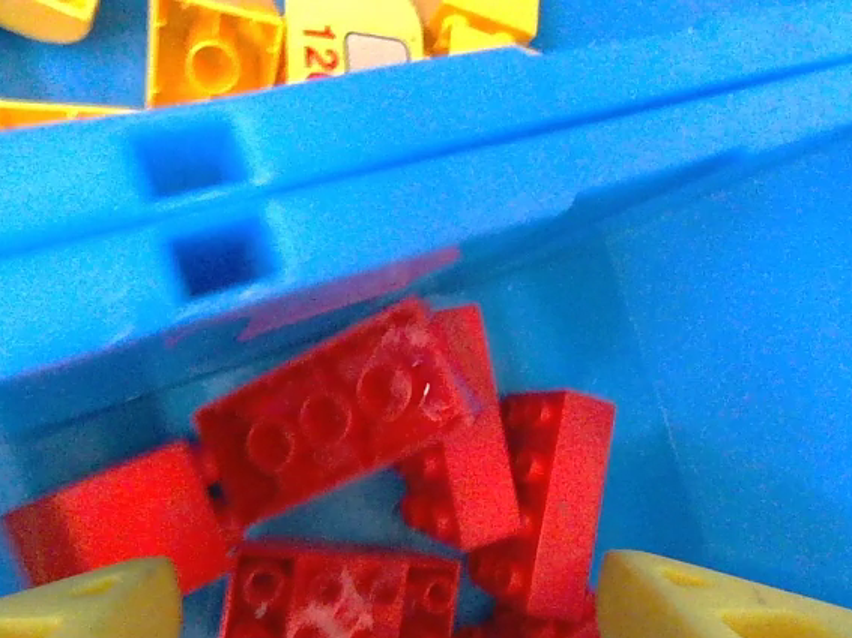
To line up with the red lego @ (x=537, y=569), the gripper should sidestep right.
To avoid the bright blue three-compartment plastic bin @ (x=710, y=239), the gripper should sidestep left.
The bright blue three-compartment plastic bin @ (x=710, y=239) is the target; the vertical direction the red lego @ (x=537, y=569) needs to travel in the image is up.
